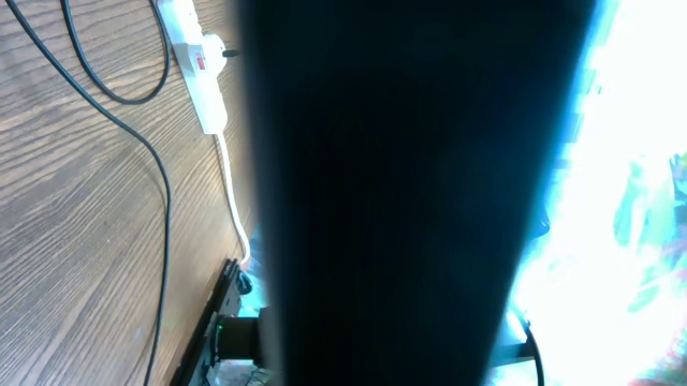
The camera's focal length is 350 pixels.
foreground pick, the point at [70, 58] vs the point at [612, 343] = the point at [70, 58]
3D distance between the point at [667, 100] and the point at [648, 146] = 5 inches
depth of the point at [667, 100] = 36 inches
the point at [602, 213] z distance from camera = 42 inches
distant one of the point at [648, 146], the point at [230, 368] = the point at [648, 146]
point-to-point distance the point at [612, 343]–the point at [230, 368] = 56 inches
